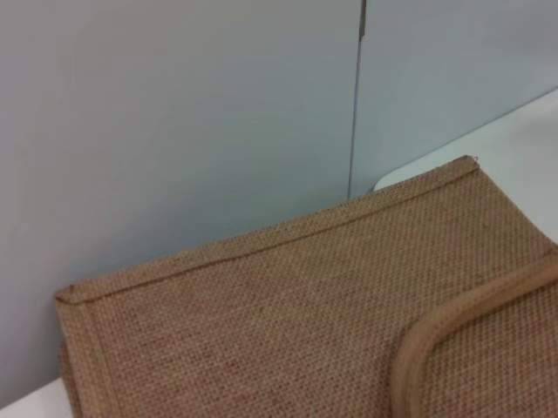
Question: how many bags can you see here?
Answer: just one

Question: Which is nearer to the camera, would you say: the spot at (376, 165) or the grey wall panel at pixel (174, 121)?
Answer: grey wall panel at pixel (174, 121)

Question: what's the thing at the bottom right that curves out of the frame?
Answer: it's a brown rounded handle.

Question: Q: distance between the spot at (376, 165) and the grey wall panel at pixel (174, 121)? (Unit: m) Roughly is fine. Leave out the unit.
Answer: 0.19

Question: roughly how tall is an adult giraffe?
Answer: about 4.5 to 5.5 metres

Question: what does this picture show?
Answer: a brown woven burlap-style bag with a rounded handle sits on a white surface against pale grey panels.

